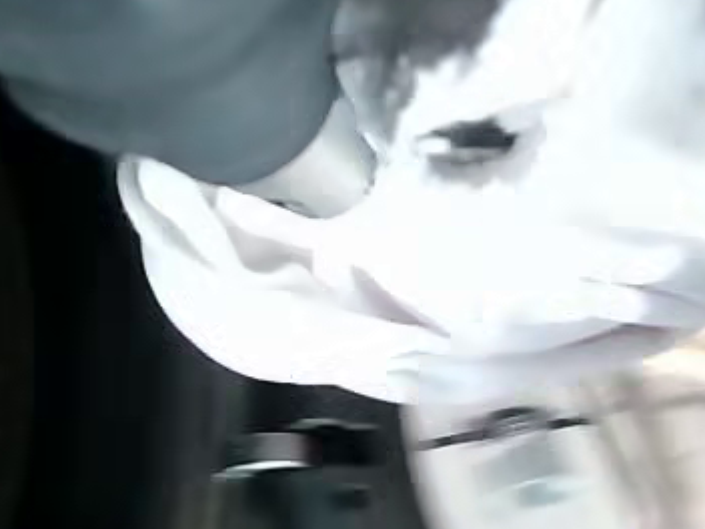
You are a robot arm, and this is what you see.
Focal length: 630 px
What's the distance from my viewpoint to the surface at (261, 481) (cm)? 18.6cm
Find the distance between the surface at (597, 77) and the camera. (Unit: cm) 8.5cm
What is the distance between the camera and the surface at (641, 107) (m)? 0.083m
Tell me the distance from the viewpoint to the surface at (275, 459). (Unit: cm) 18.6cm
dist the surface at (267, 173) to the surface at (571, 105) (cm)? 4.4cm
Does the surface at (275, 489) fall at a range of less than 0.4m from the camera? yes
